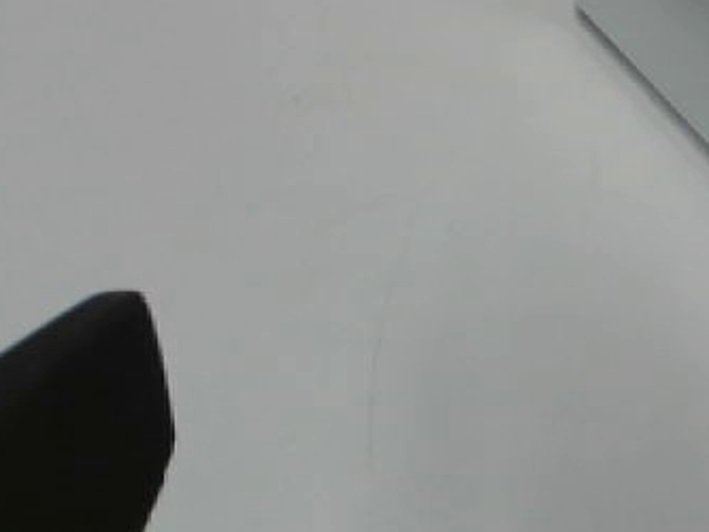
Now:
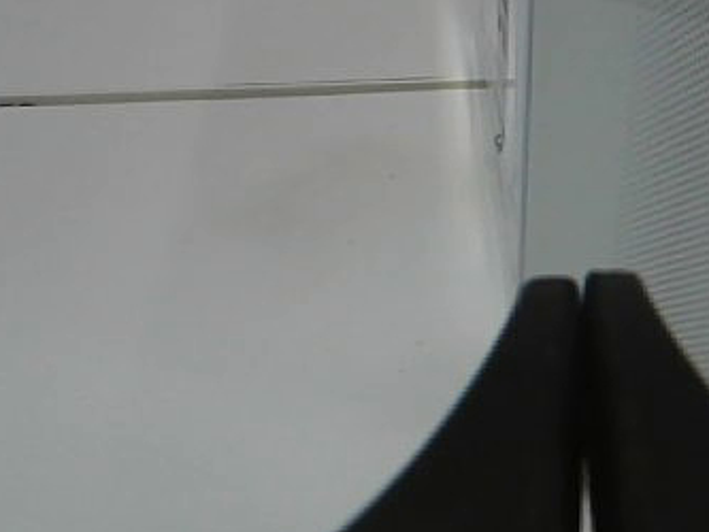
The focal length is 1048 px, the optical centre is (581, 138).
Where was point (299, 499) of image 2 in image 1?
[429, 47]
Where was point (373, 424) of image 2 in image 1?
[476, 10]
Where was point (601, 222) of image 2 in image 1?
out of view
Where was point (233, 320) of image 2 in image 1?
out of view
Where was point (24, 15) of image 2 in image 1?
out of view
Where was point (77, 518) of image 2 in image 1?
[292, 46]
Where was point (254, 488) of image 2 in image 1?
[400, 39]
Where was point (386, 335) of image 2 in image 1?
out of view
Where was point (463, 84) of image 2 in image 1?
out of view
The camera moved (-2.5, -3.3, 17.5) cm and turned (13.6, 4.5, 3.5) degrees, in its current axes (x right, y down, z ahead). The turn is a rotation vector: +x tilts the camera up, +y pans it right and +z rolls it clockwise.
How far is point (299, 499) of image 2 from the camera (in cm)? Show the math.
Same point in image 1: (429, 47)
Lens distortion: small
With the camera's turn undone = (429, 47) rotated by (-13.6, -4.5, -3.5) degrees = (344, 310)
Parallax in y = 310 - 499 = -189 px
Pixels from centre = 310 - 138 = 172 px
Depth = (focal length · move down - pixels from centre · move ahead) / parallax = (1048 · (-3.3) - 172 · 17.5) / (-189) = (-3458.4 - 3010) / (-189) = -6468.4 / (-189) = 34.2 cm
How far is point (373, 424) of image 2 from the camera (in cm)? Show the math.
Same point in image 1: (476, 10)
Lens distortion: small
With the camera's turn undone = (476, 10) rotated by (-13.6, -4.5, -3.5) degrees = (392, 269)
Parallax in y = 269 - 424 = -155 px
Pixels from centre = 269 - 138 = 131 px
Depth = (focal length · move down - pixels from centre · move ahead) / parallax = (1048 · (-3.3) - 131 · 17.5) / (-155) = (-3458.4 - 2292.5) / (-155) = -5750.9 / (-155) = 37.1 cm
